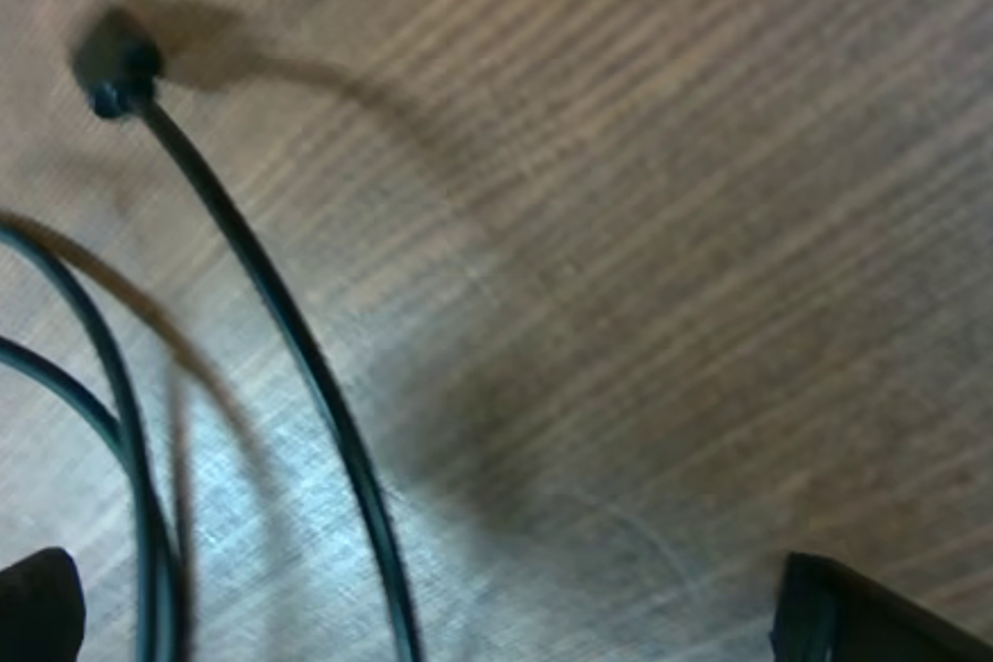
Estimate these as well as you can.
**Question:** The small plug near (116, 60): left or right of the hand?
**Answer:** My answer: left.

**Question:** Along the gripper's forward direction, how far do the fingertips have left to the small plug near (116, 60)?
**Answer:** 74 millimeters in the pointing direction.

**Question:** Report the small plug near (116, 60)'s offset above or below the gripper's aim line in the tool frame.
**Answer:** The gripper should go 59 millimeters up.

